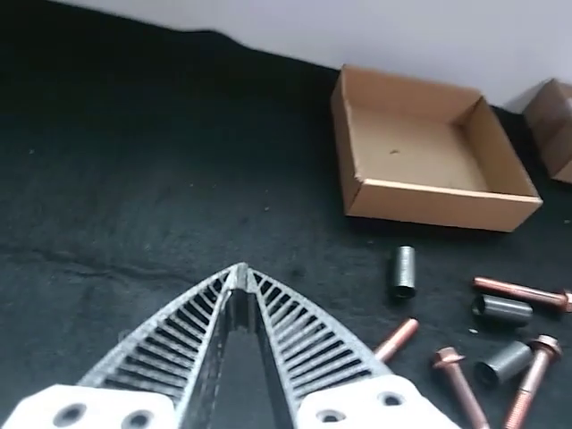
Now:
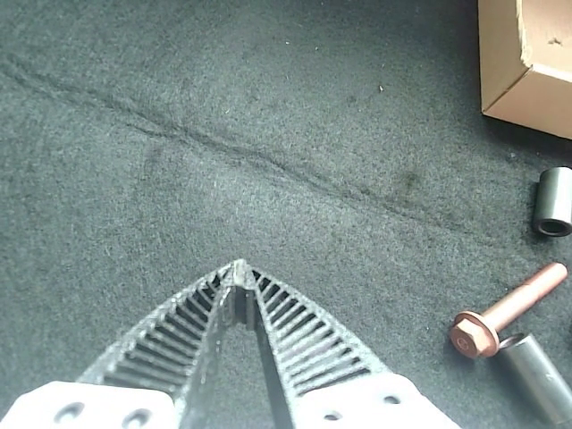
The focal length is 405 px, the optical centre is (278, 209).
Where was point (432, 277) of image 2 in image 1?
hidden
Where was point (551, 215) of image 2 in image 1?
[399, 283]
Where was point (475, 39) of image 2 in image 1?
[333, 159]
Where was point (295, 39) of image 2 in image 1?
[196, 182]
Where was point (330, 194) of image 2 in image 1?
hidden
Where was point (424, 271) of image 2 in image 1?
hidden
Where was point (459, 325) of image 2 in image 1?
hidden
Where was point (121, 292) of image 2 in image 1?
hidden
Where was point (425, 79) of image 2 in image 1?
[299, 196]
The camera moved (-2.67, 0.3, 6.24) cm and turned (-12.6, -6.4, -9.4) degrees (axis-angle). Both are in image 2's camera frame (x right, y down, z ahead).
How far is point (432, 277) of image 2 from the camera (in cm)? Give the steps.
In image 1: hidden, so can't triangulate
Estimated depth ≈ 17.7 cm
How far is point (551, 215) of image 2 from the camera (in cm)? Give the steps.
In image 1: (399, 283)
Lens distortion: small
Corrected for the turn = (399, 283) rotated by (12.6, 6.4, 9.4) degrees = (440, 217)
Disparity in x = 440 - 551 = -111 px
Pixels from centre = 440 - 278 = 162 px
Depth = (focal length · move right - pixels from centre · move ahead) / disparity = (405 · (-2.67) - 162 · 6.24) / (-111) = (-1081.35 - 1010.88) / (-111) = -2092.23 / (-111) = 18.8 cm
